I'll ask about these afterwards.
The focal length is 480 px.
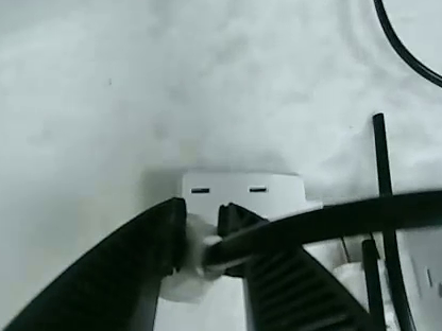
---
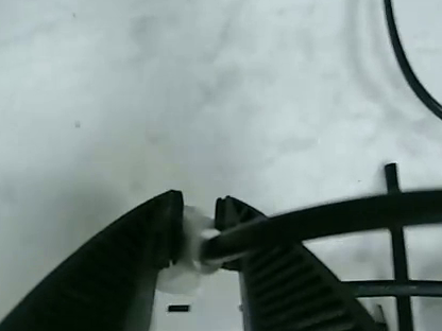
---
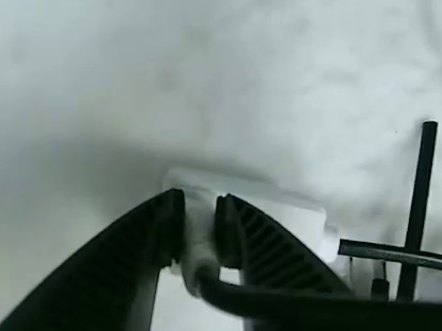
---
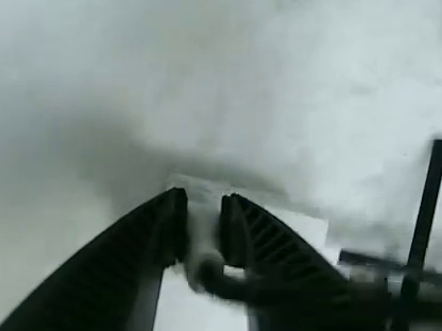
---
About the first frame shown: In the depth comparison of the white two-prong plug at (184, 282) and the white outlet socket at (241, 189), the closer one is the white two-prong plug.
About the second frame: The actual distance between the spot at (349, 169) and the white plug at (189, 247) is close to 8.8 cm.
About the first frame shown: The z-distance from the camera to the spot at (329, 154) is 21.1 cm.
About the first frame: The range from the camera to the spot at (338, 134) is 21.5 cm.
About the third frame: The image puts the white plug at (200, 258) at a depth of 11.9 cm.
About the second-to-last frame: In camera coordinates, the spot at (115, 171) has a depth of 15.2 cm.
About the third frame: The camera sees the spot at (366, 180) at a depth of 17.2 cm.
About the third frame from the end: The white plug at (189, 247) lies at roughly 12.6 cm from the camera.
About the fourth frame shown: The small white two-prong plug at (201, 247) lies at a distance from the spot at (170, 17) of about 7.5 cm.
